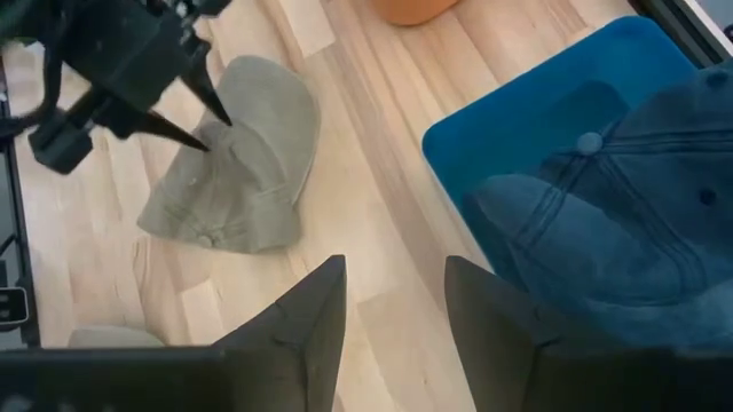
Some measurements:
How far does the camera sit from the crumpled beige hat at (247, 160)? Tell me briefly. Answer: Somewhere near 0.347 metres.
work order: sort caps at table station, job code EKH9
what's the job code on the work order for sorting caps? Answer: the job code is EKH9.
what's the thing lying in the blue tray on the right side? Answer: a blue cap
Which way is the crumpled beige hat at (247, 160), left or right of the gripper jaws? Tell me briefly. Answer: Going by the photo, left.
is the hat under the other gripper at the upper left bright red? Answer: no, it's a greyish beige
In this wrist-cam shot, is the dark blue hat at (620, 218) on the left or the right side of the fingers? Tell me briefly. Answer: Easy: right.
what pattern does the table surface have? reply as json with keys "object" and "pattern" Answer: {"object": "table surface", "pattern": "wood grain planks"}
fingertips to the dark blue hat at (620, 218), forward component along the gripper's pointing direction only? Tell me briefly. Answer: Roughly 0.121 metres ahead of the tips.
